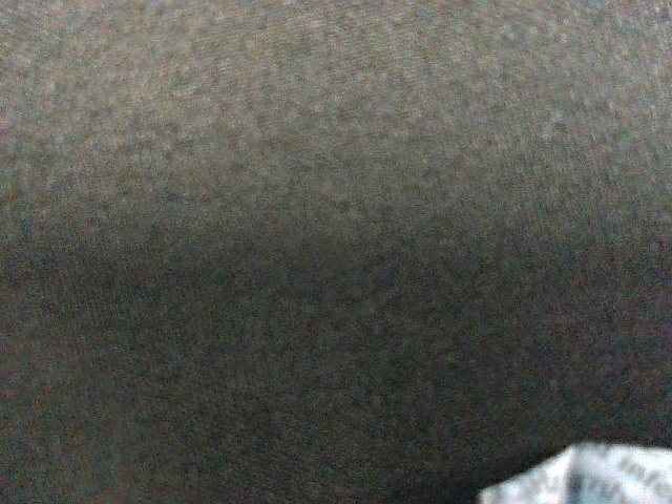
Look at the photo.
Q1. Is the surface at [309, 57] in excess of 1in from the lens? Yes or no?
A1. Yes

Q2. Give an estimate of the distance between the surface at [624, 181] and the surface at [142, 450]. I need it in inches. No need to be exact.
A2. approx 2in

